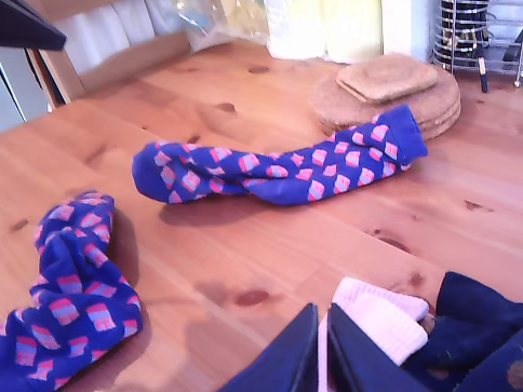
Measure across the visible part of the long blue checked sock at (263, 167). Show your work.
True span ≈ 28.9 cm
Opposite edges: (137, 186), (423, 144)
Span in pixels = √((423 - 137)² + (186 - 144)²) = 289 px
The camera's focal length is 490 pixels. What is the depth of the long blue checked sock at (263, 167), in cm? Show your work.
Depth = focal length · true span / span in pixels = 490 · 28.9 / 289 = 49.0 cm
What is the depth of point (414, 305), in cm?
35.7
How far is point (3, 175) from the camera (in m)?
0.602
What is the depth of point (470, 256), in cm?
41.0
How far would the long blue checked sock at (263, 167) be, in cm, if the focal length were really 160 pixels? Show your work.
Depth = focal length · true span / span in pixels = 160 · 28.9 / 289 = 16.0 cm
